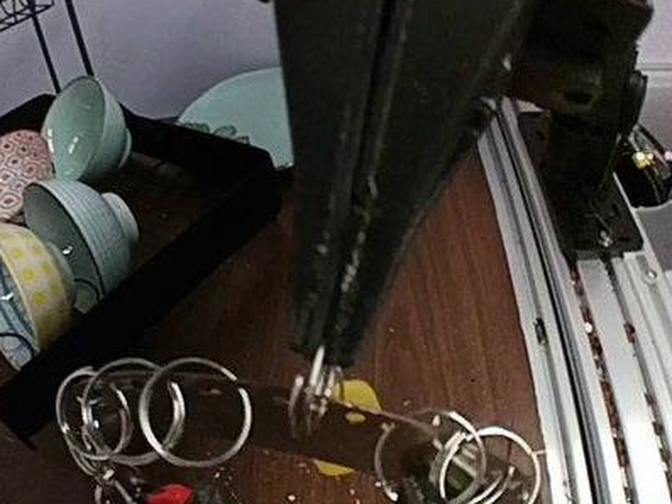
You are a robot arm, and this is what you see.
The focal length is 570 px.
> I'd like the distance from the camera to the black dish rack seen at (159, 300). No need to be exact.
38 cm
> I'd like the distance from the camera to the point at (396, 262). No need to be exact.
10 cm
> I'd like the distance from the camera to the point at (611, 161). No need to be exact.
43 cm
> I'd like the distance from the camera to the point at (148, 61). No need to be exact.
66 cm
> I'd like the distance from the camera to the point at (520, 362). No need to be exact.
37 cm
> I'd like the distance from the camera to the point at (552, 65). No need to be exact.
12 cm
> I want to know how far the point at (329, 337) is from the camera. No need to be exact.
10 cm
